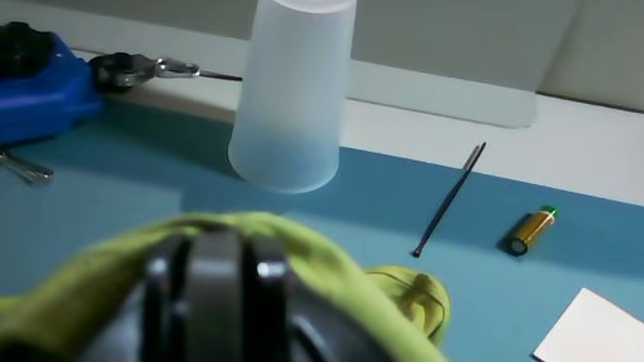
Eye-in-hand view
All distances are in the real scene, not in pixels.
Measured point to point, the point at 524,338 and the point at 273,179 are 19.3 cm apart.
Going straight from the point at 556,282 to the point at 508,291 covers 3.7 cm.
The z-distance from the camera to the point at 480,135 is 57.2 cm.
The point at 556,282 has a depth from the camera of 46.5 cm.
